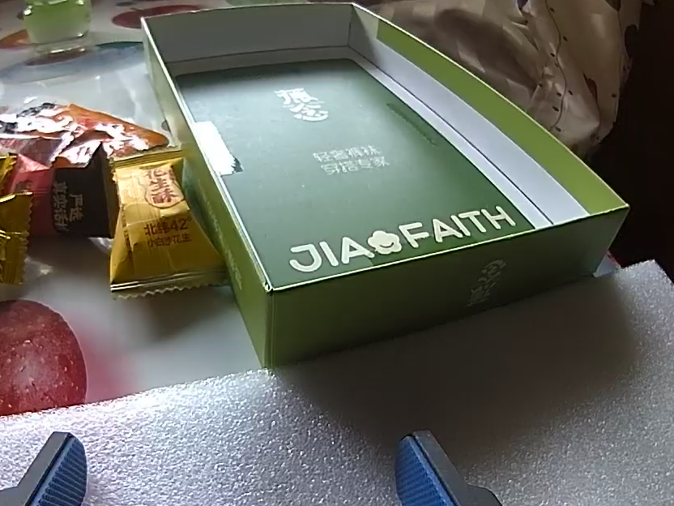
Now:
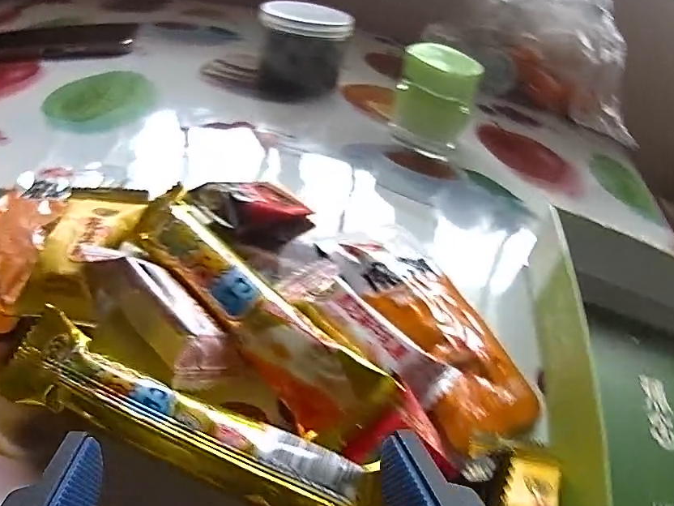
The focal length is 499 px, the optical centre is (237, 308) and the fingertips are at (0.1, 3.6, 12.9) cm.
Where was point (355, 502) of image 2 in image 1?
out of view
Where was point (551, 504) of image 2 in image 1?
[163, 170]
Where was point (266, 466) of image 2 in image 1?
out of view
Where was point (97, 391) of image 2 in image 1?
out of view
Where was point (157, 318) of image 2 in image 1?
out of view
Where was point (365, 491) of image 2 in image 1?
[0, 218]
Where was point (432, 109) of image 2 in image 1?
[53, 14]
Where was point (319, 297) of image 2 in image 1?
out of view
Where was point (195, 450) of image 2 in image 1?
out of view
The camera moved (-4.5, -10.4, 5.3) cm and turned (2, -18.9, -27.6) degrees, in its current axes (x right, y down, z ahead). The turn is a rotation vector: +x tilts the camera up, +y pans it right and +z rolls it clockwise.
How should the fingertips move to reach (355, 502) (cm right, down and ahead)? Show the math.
Match in image 1: out of view, so can't triangulate
Depth by eye ≈ 13.1 cm
Right of the camera ≈ 3.3 cm
Down from the camera ≈ 5.5 cm
Offset = (right, down, depth) − fingertips = (3.3, 5.5, 13.1) − (0.1, 3.6, 12.9) = (3.2, 1.9, 0.2) cm
Would closing now pinch that exact spot? no
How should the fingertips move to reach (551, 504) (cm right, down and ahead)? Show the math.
Match in image 1: (163, 170)
Lens distortion: too large to triangulate
Depth by eye ≈ 12.9 cm
Right of the camera ≈ 10.2 cm
Down from the camera ≈ 6.4 cm
Offset = (right, down, depth) − fingertips = (10.2, 6.4, 12.9) − (0.1, 3.6, 12.9) = (10.1, 2.8, 0.0) cm
Would closing now pinch that exact spot? no
